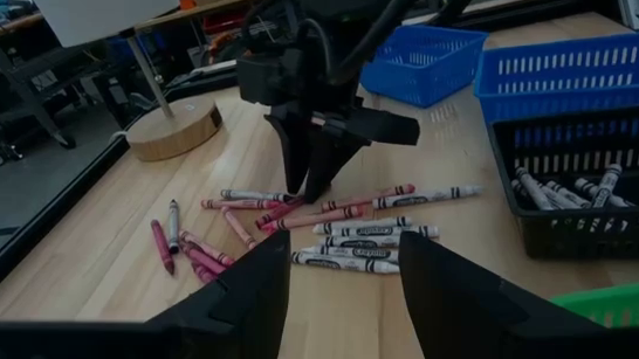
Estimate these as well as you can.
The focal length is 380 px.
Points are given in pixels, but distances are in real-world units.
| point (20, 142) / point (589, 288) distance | 3961 mm |
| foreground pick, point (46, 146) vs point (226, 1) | Point (226, 1) |
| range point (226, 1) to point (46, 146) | 2007 mm |
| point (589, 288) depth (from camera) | 225 mm |
